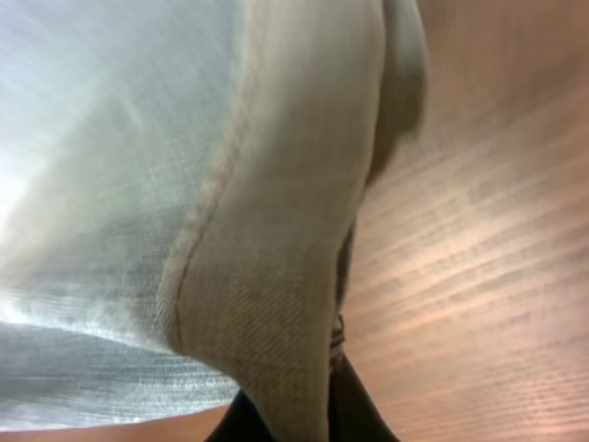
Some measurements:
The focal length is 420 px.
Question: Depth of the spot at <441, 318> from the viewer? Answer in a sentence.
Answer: From the lens, the spot at <441, 318> is about 16.8 cm away.

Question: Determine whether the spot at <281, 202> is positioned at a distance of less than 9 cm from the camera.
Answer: No

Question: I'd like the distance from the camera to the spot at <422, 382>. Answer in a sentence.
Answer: The spot at <422, 382> sits 18.8 cm from the camera.

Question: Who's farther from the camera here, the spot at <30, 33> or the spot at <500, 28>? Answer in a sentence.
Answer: Seen from the camera, of the spot at <30, 33> and the spot at <500, 28> the further one is the spot at <30, 33>.

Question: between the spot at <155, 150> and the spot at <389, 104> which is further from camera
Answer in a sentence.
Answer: Between the spot at <155, 150> and the spot at <389, 104>, the more distant from the lens is the spot at <155, 150>.

